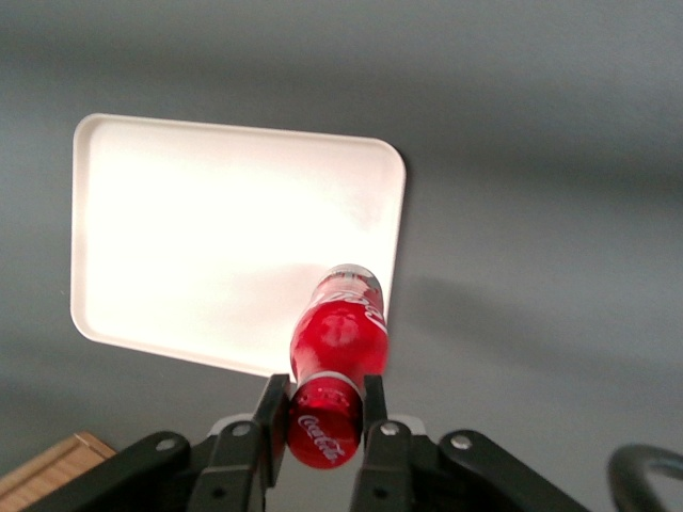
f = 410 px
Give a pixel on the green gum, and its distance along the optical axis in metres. No green gum visible.
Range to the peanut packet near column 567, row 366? Not found.
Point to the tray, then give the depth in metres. column 204, row 235, 0.451 m
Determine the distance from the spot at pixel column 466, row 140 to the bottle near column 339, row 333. 0.280 m.
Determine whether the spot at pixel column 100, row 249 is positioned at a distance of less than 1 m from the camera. Yes.
